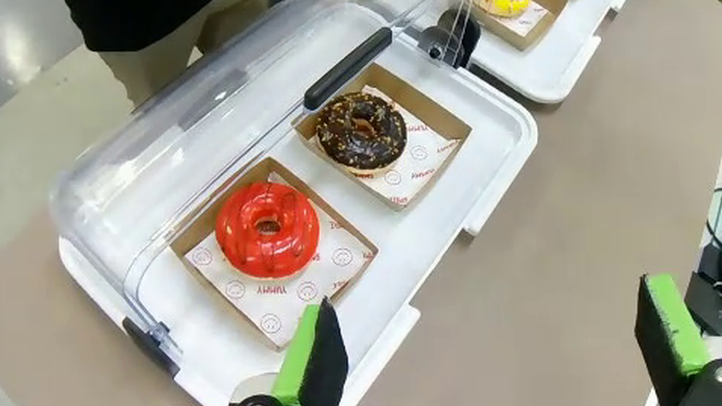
Q: Width across the red-glazed donut at pixel x=267, y=226, please. Give it in cm. No need to be exact.
A: 9
Q: Let me know the depth of the red-glazed donut at pixel x=267, y=226. Give it in cm. No need to be exact.
A: 50
Q: How much is the distance from the red-glazed donut at pixel x=267, y=226 to the chocolate donut at pixel x=361, y=131 in cm? No need to be exact.
A: 15
